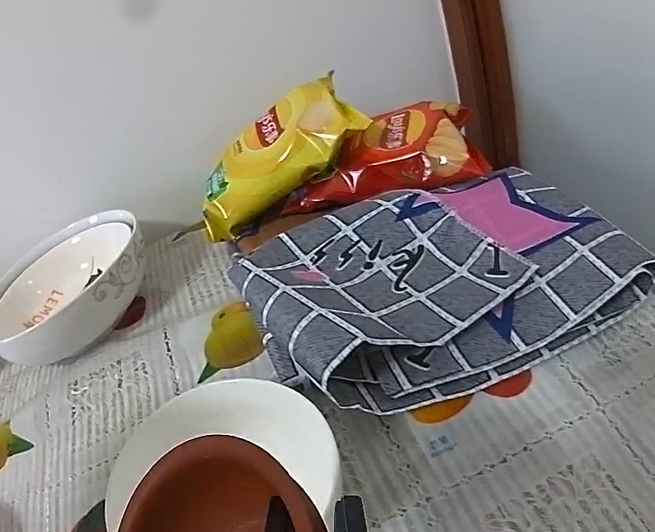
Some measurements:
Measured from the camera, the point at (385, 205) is 38.9 cm away.
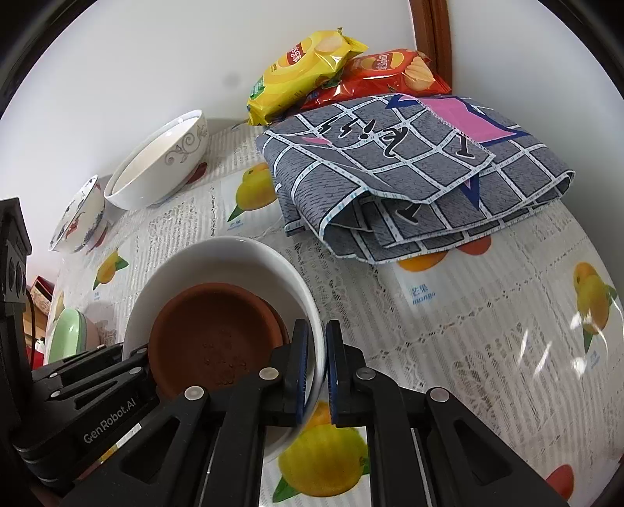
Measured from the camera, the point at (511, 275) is 13.4 cm away.
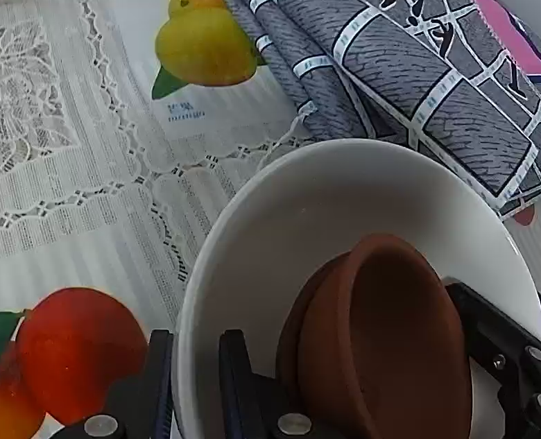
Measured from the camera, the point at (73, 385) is 11.9 cm away.
